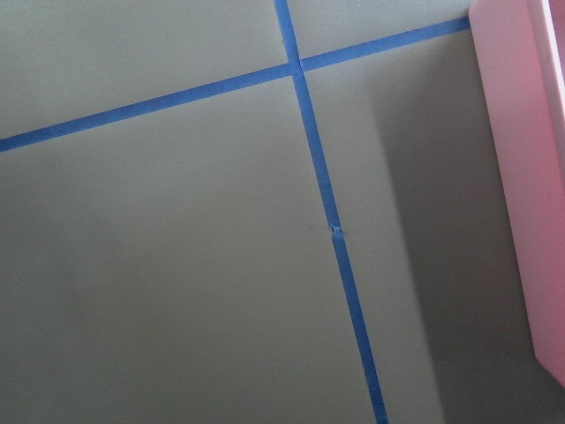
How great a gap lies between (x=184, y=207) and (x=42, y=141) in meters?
0.126

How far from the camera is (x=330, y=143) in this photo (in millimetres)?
328

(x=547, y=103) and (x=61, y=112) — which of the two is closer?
(x=547, y=103)

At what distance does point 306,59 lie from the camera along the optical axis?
323 millimetres

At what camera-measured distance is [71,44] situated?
1.065 ft

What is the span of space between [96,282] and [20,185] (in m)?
0.100

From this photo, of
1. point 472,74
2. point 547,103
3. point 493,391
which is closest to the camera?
point 547,103

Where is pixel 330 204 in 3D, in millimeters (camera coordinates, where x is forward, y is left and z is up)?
(333, -39, 8)

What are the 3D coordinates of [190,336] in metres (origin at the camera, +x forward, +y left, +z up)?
(0.345, 0.078, -0.102)

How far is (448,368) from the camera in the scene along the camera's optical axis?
34.3 cm

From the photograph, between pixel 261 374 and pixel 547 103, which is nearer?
pixel 547 103

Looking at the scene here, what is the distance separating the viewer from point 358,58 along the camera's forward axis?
322 millimetres

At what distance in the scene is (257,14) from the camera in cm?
32.0

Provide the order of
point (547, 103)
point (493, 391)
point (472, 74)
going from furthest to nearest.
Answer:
point (493, 391), point (472, 74), point (547, 103)

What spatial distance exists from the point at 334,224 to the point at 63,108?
238 mm

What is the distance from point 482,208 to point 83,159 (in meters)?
0.325

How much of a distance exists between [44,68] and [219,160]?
157 millimetres

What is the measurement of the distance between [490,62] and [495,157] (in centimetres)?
7.4

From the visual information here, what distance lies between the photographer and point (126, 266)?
34.0cm

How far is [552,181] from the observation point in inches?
9.97

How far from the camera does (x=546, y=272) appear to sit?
28.8 cm

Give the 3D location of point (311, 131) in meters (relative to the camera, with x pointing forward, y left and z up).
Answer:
(0.328, -0.023, 0.066)
